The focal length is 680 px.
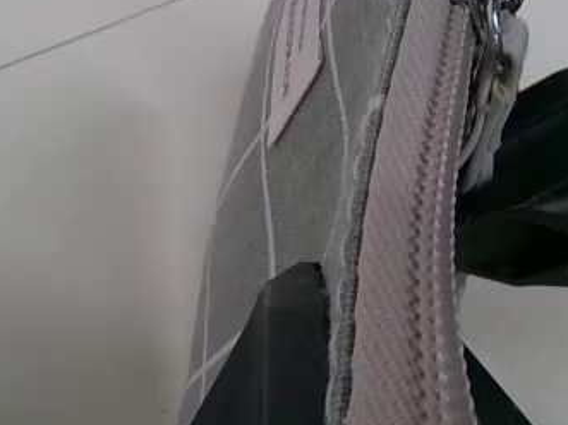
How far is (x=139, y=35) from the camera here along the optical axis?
30.1 cm

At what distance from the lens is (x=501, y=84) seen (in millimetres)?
84

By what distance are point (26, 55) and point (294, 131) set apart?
192mm

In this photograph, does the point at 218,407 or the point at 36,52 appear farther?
the point at 36,52

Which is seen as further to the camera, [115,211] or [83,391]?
[115,211]

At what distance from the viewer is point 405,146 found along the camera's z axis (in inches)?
2.86

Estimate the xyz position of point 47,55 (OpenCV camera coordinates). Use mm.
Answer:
(-97, -64, 277)

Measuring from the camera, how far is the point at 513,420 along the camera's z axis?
6.5 centimetres

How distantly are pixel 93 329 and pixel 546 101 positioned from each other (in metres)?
0.133

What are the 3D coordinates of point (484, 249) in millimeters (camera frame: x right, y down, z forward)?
(31, 6, 105)

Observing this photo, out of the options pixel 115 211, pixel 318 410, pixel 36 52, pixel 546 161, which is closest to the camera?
pixel 318 410

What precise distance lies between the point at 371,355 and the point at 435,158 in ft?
0.072

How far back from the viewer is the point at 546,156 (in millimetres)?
98

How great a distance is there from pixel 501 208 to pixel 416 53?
28 millimetres

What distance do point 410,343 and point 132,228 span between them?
165 mm

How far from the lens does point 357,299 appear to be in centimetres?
6.5

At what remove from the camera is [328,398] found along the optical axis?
2.47 inches

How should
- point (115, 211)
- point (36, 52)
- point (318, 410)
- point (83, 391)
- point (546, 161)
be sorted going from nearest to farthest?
1. point (318, 410)
2. point (546, 161)
3. point (83, 391)
4. point (115, 211)
5. point (36, 52)

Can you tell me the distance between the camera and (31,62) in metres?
0.272

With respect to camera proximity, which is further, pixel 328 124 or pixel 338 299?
pixel 328 124

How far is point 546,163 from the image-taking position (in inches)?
3.80

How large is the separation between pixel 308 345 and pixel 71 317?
133mm

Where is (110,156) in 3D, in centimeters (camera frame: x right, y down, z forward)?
(-6.1, -2.0, 23.9)
